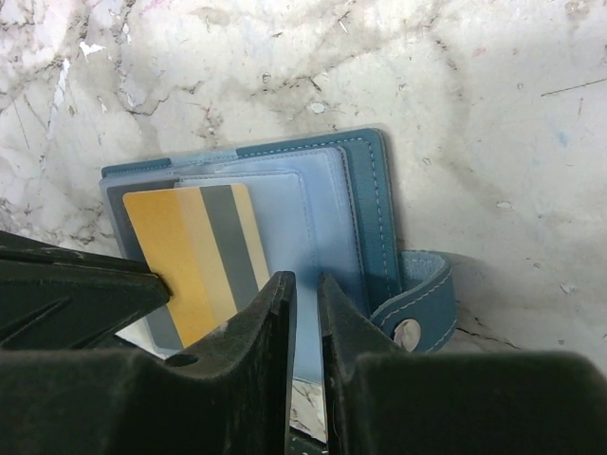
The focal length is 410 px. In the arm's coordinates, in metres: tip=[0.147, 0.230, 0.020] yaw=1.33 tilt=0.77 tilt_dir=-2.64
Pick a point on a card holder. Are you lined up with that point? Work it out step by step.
Card holder: pixel (326, 223)
Spot straight below the gripper: (308, 281)
Offset right in the image: about 0.008 m
Offset up in the image: about 0.023 m
Image right, in the arm's axes = (cos(yaw), sin(yaw)) = (cos(1.33), sin(1.33)) = (0.238, 0.971)
Image up, in the arm's axes = (-sin(yaw), cos(yaw)) = (-0.971, 0.238)
Move = offset right * image right + offset up * image up = 0.008 * (0.238, 0.971) + 0.023 * (-0.971, 0.238) = (-0.020, 0.013) m
New position = tip + move = (0.147, 0.230) + (-0.020, 0.013) = (0.127, 0.243) m
Distance to move = sqrt((-0.020)^2 + 0.013^2) = 0.024 m
Lined up (within 0.02 m)? 0.024 >= 0.02, so no
